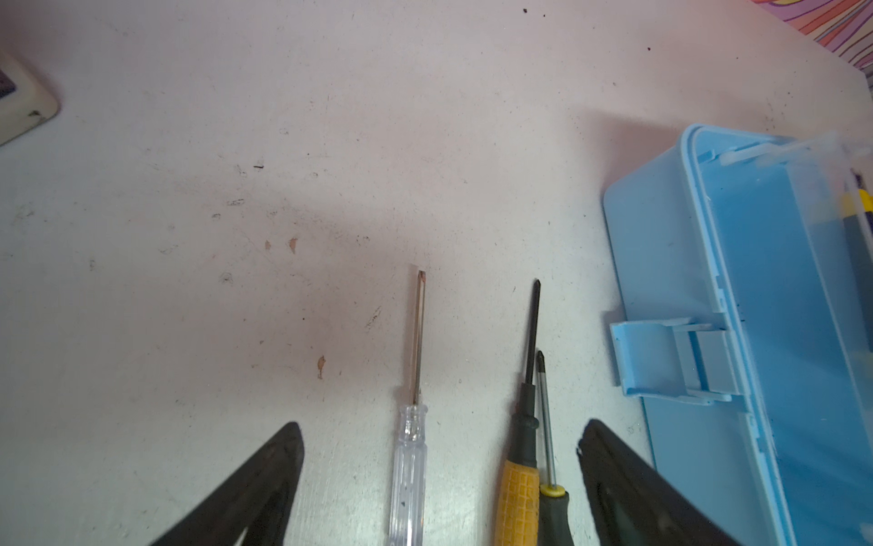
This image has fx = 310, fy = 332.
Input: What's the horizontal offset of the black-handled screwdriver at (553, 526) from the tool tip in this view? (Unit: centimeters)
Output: The left-right offset of the black-handled screwdriver at (553, 526) with respect to the end effector is 6.7 centimeters right.
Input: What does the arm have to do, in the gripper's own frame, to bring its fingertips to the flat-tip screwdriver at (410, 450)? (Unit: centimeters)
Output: In gripper coordinates, the offset from the fingertips to the flat-tip screwdriver at (410, 450) is 1.4 centimeters left, 6.4 centimeters down and 4.2 centimeters forward.
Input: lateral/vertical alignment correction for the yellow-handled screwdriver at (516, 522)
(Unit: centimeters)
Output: For the TCP to aim directly at the yellow-handled screwdriver at (516, 522), the required in-plane correction is 4.3 centimeters right and 10.0 centimeters down.
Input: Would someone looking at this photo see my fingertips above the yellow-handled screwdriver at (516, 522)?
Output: Yes.
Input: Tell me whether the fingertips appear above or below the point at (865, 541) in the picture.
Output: In the picture, the fingertips are above the point at (865, 541).
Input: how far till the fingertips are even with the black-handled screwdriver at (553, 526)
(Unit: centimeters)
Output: The gripper's remaining advance to be level with the black-handled screwdriver at (553, 526) is 3.4 centimeters.
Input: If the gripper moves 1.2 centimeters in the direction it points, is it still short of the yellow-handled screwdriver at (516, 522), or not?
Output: yes
